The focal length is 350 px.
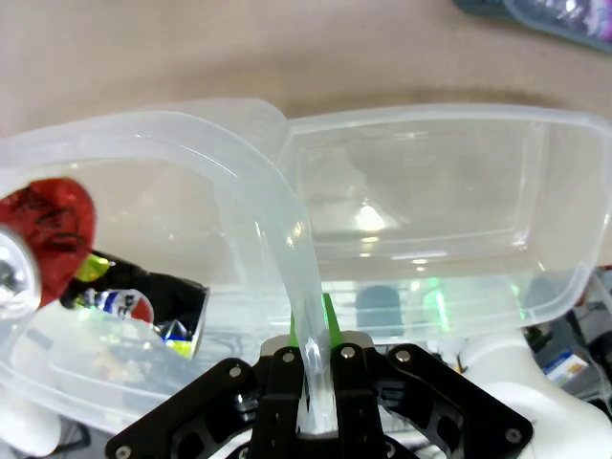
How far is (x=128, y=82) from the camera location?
28.8 centimetres

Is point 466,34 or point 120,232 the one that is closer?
point 466,34

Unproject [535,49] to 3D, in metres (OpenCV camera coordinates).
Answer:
(0.212, -0.174, 0.238)

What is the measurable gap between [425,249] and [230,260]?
215mm

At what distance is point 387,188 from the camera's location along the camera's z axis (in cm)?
33.4

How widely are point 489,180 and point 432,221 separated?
0.07m

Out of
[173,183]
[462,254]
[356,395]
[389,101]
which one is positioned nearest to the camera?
[356,395]

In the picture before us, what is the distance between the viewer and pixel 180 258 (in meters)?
0.39

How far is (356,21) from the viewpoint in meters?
0.25

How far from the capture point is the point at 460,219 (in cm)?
34.5

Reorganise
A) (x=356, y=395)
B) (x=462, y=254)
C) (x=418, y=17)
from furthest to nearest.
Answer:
(x=462, y=254) > (x=418, y=17) > (x=356, y=395)

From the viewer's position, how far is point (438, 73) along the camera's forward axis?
267 millimetres

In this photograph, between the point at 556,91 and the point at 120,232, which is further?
the point at 120,232

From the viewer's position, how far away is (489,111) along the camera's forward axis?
0.28 meters

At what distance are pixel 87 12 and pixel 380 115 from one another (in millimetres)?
313

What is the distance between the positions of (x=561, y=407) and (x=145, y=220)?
1.800 ft

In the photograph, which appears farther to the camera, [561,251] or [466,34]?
[561,251]

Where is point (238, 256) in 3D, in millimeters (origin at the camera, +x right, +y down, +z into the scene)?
(-73, 21, 370)

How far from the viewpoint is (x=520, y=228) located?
0.34 metres

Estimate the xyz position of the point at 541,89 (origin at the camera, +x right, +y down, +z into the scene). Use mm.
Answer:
(227, -142, 258)

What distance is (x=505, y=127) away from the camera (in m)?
0.29

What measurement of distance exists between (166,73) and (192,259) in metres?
0.20

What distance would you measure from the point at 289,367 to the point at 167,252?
0.32 meters
